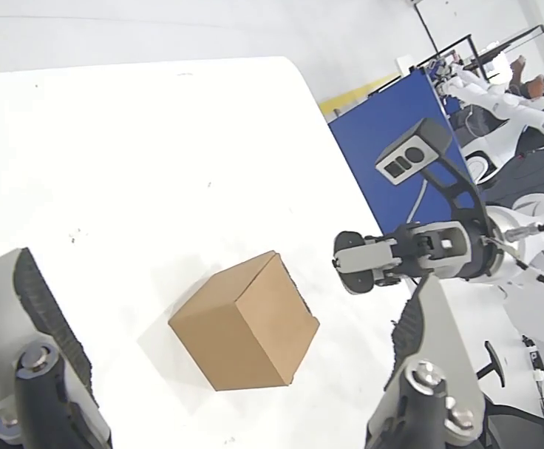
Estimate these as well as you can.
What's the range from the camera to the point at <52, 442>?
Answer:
roughly 2.1 inches
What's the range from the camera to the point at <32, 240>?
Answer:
roughly 8.8 inches
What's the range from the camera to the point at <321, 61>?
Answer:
roughly 128.5 inches
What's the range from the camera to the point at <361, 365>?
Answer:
roughly 20.9 inches
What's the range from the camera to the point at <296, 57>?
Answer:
roughly 111.0 inches
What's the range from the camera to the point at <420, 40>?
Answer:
roughly 274.1 inches
